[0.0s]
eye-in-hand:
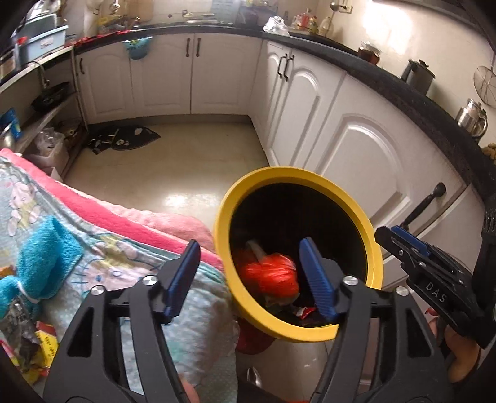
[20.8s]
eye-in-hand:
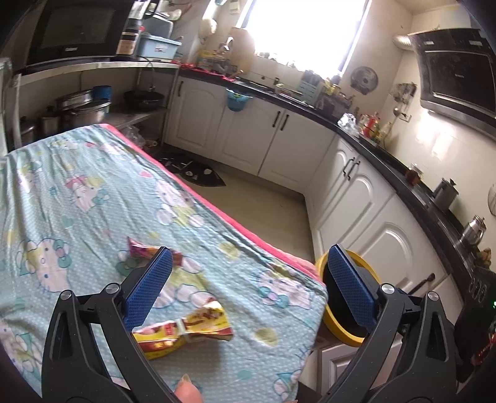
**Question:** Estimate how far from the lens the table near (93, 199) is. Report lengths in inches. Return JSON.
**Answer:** {"answer_in": 10.0}

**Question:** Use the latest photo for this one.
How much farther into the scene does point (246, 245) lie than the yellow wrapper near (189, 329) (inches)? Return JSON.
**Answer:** {"answer_in": 6.2}

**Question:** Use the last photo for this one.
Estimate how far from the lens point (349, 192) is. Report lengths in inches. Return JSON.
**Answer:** {"answer_in": 35.5}

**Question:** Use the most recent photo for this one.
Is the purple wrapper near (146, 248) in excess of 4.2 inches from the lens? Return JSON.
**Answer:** {"answer": true}

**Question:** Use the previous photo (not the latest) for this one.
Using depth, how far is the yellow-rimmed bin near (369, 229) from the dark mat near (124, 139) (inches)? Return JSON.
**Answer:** {"answer_in": 54.8}

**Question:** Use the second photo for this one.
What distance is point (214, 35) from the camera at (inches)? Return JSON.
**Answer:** {"answer_in": 51.6}

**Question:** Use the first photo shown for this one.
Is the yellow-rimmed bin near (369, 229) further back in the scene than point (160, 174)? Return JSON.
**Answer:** {"answer": false}

